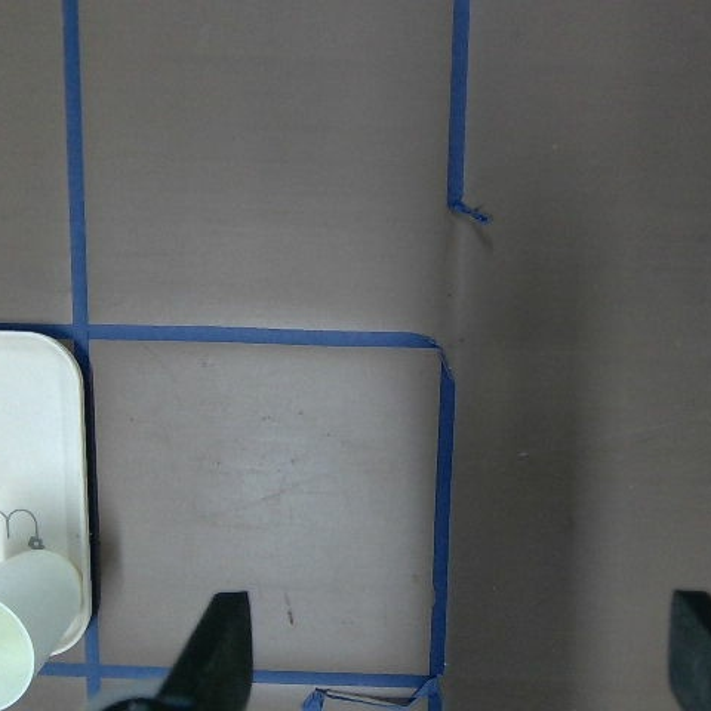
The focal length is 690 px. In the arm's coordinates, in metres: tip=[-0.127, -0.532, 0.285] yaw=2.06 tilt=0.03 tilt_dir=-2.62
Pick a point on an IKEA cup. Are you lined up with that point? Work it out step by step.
IKEA cup: at (3, 659)
Spot straight below the gripper: (437, 406)
Error right in the picture ~ -0.276 m
Error up in the picture ~ -0.150 m
Picture right, in the arm's axes = (cos(yaw), sin(yaw)) = (cos(2.06), sin(2.06)) = (-0.470, 0.883)
Picture up, in the arm's axes = (-sin(yaw), cos(yaw)) = (-0.883, -0.470)
Move = error right * picture right + error up * picture up = -0.276 * (-0.470, 0.883) + (-0.150) * (-0.883, -0.470) = (0.262, -0.173) m
Target = tip + move = (-0.127, -0.532) + (0.262, -0.173) = (0.135, -0.705) m
Length of the move = sqrt(0.262**2 + (-0.173)**2) = 0.314 m
Lined up (within 0.02 m)? 0.314 >= 0.02, so no
